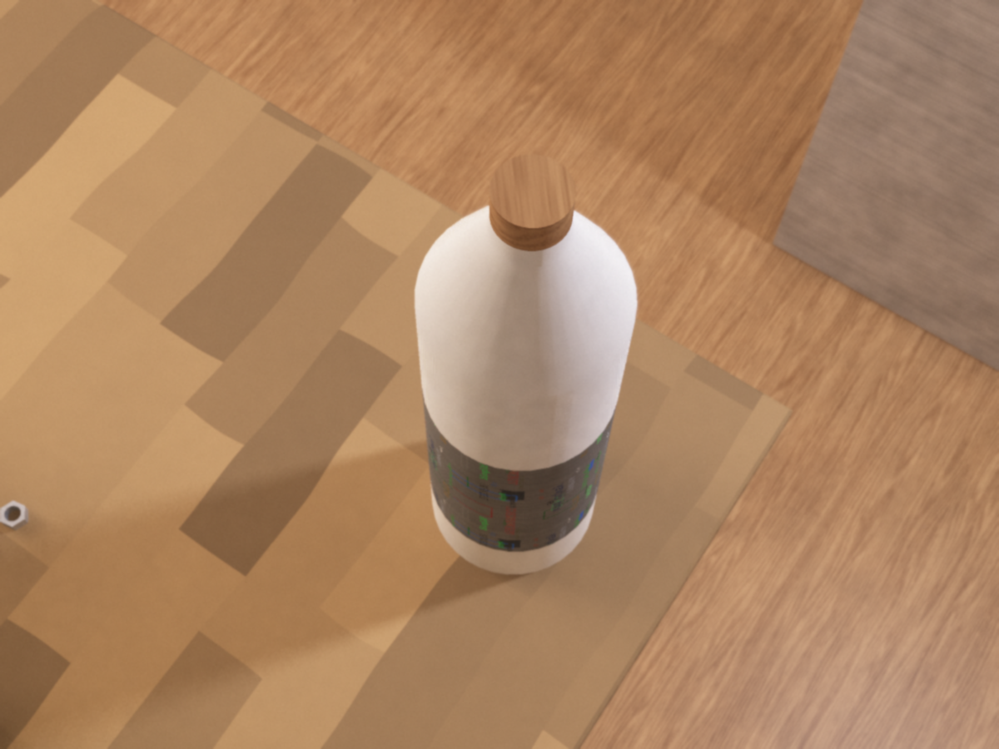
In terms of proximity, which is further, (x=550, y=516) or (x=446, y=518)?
(x=446, y=518)

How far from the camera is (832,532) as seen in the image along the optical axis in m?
1.749

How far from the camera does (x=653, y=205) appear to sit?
6.375ft

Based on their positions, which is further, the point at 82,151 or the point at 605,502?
the point at 82,151

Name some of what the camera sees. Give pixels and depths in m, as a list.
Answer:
- bottle [521,368]: 0.533 m

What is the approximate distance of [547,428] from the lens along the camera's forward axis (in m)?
0.571

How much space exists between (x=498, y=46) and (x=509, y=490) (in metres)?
1.512

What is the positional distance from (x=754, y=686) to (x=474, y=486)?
3.660ft

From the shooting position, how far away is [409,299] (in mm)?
821

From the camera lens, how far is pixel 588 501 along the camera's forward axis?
27.72 inches

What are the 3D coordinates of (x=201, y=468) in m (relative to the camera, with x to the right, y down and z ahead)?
(-0.164, 0.052, 0.776)

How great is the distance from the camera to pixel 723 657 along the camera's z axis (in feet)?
5.516

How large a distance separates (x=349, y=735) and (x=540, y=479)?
18.9 cm

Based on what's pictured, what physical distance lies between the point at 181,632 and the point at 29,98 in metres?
0.358

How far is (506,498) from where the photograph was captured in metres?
0.646

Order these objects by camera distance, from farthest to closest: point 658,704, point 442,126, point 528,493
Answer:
point 442,126 > point 658,704 > point 528,493

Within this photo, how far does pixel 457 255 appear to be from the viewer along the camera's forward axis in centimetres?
53.0

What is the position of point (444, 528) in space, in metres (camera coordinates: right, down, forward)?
(-0.029, 0.081, 0.745)
